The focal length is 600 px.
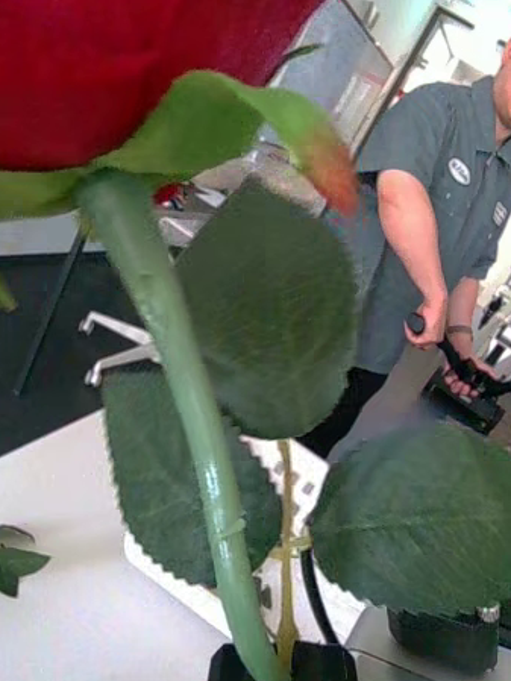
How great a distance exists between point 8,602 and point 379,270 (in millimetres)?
988

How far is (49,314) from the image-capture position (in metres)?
2.120

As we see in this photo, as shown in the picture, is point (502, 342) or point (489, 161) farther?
point (502, 342)

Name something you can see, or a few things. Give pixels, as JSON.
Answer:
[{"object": "person", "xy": [440, 228]}]

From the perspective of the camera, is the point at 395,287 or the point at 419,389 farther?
the point at 419,389

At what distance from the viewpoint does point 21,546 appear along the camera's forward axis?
1.970ft

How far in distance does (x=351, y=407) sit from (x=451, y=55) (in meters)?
4.114

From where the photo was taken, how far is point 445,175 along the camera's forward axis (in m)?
1.201

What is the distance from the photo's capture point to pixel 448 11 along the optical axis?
4577 millimetres

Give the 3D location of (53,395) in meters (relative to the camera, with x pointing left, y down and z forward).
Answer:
(0.723, 0.199, 2.171)

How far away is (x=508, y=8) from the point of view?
4.432 metres

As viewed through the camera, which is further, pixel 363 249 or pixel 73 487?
pixel 363 249

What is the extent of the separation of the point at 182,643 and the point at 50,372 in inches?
71.96

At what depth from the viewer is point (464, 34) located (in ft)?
14.958

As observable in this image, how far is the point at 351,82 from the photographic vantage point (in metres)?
4.189

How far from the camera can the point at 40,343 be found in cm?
212.1

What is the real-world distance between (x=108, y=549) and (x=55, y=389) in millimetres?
1647

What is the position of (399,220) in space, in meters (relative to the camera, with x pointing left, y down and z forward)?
(-0.274, -0.226, 1.124)
